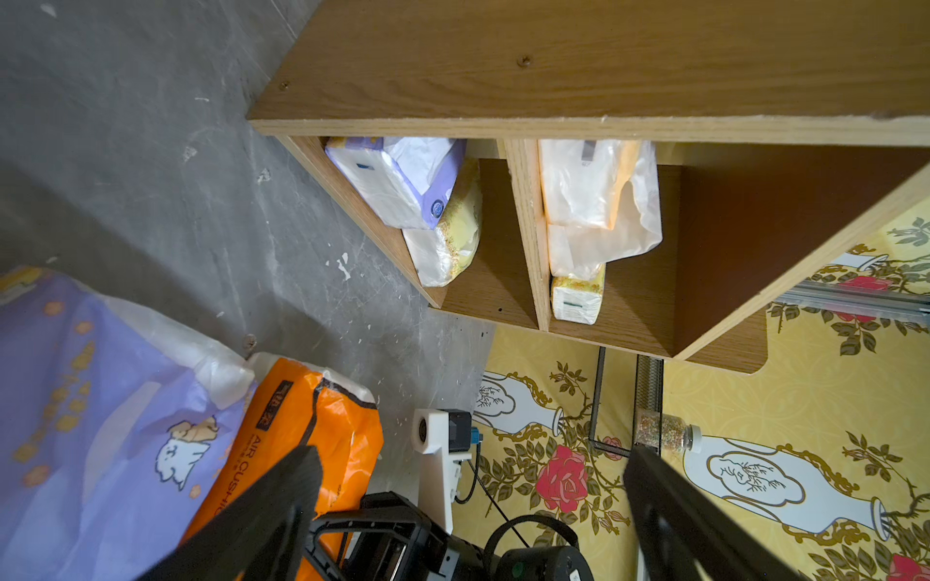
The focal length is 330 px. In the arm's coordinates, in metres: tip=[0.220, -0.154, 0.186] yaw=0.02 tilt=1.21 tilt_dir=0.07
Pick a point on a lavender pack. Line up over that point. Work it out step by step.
Lavender pack: at (100, 403)
Where the gripper would land: (169, 358)
Gap right in the image ≈ -0.026 m
Gap up in the image ≈ 0.001 m
Image right, in the arm's axes = (cos(yaw), sin(yaw)) = (cos(0.02), sin(0.02)) = (1.000, 0.020)
Image up, in the arm's axes = (-sin(yaw), cos(yaw)) = (-0.020, 1.000)
Move = gap right * image right + gap up * image up = -0.026 * (1.000, 0.020) + 0.001 * (-0.020, 1.000) = (-0.026, 0.000) m
Target = tip + move = (0.220, -0.154) + (-0.026, 0.000) = (0.194, -0.154) m
Length of the move = sqrt((-0.026)^2 + 0.000^2) = 0.026 m
Lined up before moving (within 0.02 m)? 0.026 >= 0.02, so no
